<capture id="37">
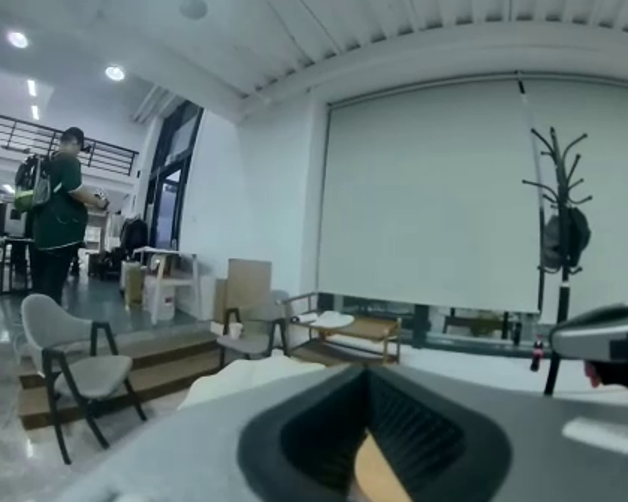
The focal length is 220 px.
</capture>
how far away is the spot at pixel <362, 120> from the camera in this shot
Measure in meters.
1.82m
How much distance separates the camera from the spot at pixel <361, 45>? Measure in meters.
1.52m
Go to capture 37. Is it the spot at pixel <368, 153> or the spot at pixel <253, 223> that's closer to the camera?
the spot at pixel <368, 153>
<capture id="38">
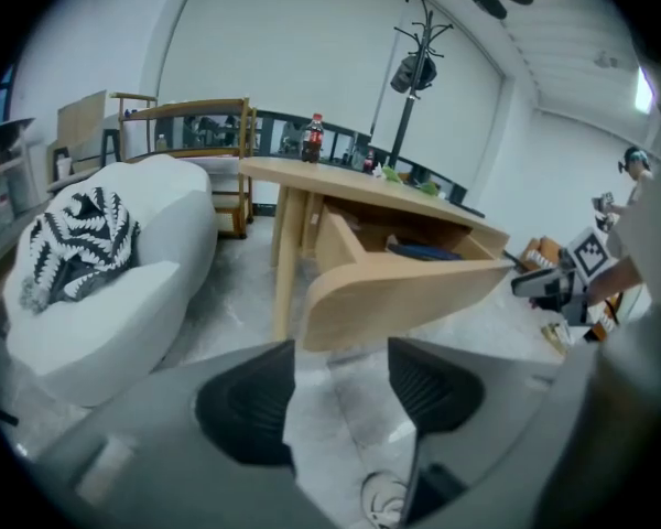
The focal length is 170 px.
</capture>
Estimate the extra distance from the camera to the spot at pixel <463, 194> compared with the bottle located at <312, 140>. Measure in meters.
1.46m
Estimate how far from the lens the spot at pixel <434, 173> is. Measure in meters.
1.54m
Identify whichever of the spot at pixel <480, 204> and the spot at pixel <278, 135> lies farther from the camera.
the spot at pixel <480, 204>
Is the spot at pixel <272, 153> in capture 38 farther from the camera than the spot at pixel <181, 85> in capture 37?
no
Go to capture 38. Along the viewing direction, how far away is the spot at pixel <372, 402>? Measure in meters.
0.35m
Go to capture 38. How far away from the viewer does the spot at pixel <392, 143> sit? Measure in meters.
1.24m
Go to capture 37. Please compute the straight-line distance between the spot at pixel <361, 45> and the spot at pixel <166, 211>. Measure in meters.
4.77m
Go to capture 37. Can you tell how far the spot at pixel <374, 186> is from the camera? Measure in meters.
1.73m
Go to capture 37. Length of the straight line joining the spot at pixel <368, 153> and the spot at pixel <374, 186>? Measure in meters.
0.31m
